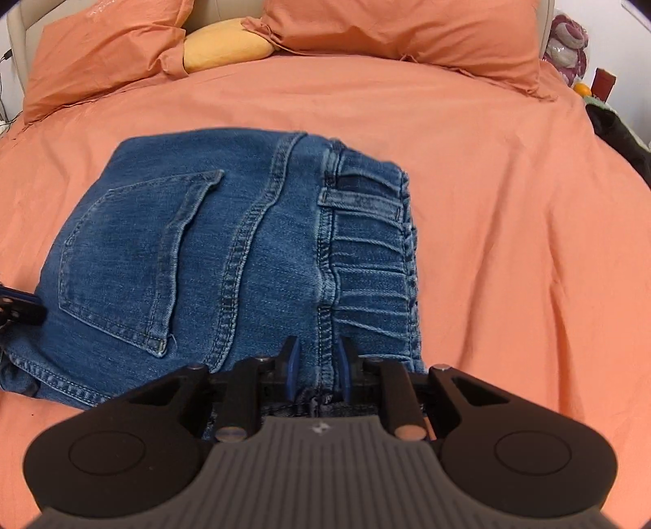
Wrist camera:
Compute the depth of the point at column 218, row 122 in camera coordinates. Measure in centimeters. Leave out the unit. 33.9
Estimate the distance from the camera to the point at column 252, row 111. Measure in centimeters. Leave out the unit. 35.0
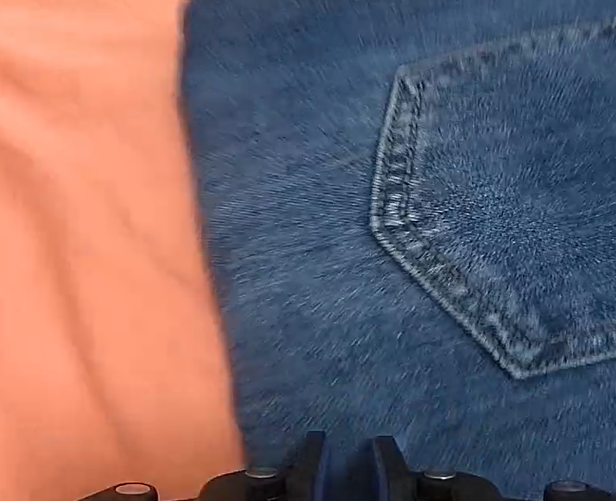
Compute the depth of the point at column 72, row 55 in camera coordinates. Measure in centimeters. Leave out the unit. 28.3
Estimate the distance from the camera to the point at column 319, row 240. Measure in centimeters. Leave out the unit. 17.2
